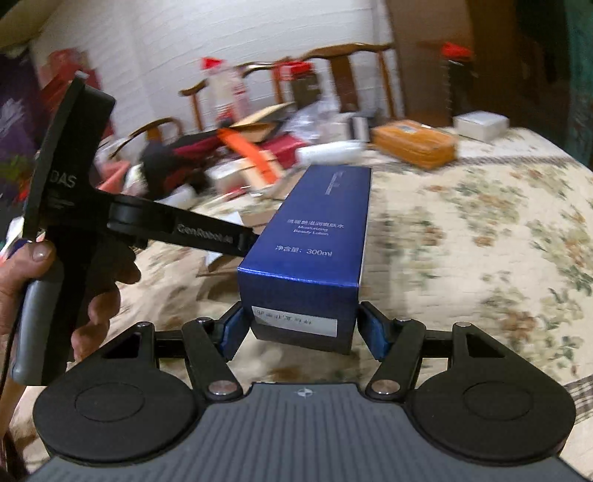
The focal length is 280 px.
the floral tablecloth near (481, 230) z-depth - 0.23m
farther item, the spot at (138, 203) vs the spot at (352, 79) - The spot at (352, 79)
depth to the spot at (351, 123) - 0.45m
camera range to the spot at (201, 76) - 1.26m
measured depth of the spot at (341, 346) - 0.12m
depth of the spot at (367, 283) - 0.22m
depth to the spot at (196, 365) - 0.07m
